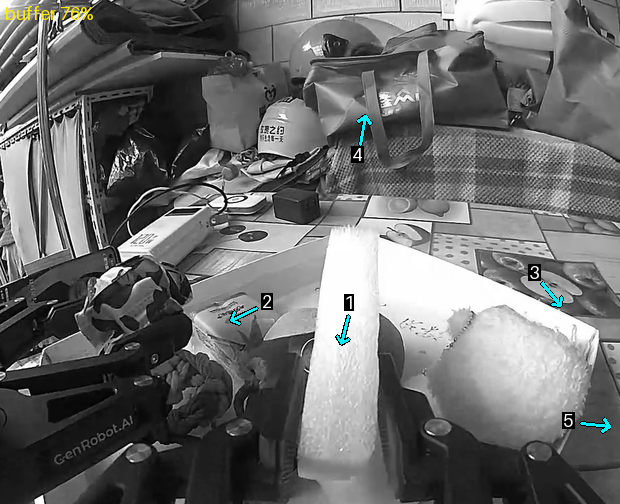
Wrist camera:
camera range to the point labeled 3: 25 centimeters
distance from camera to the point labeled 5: 13 centimeters
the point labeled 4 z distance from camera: 61 centimeters
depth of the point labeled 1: 10 centimeters
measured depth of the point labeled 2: 22 centimeters
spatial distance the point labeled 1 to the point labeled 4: 59 centimeters
